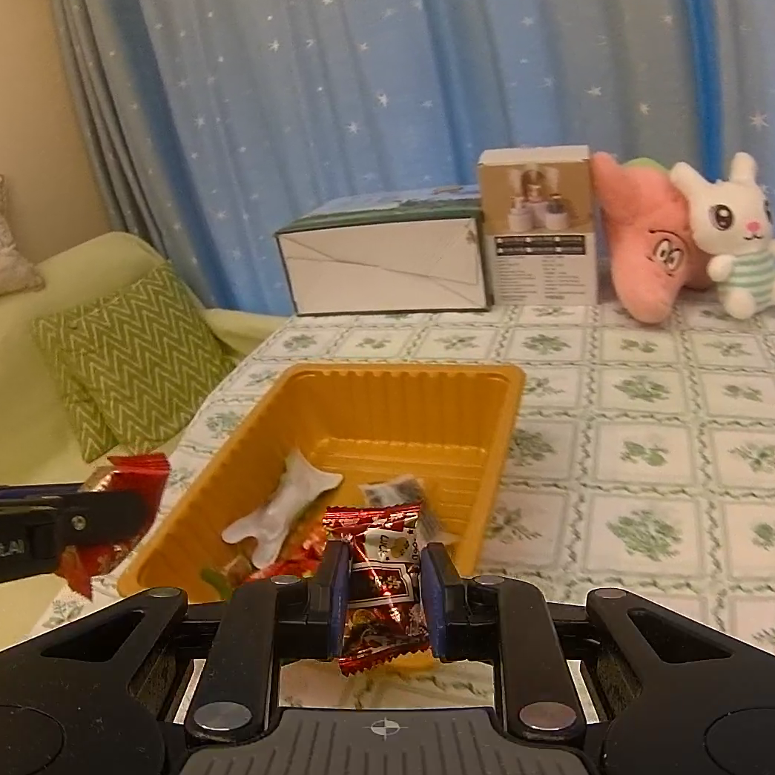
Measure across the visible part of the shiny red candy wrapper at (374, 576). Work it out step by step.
True size: about 4.2 cm
Edge pixels: (371, 509), (380, 663)
Size in the image = sqrt((380 - 371)^2 + (663 - 509)^2) = 154 px
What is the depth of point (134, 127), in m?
1.237
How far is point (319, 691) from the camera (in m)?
0.299
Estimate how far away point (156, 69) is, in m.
1.169
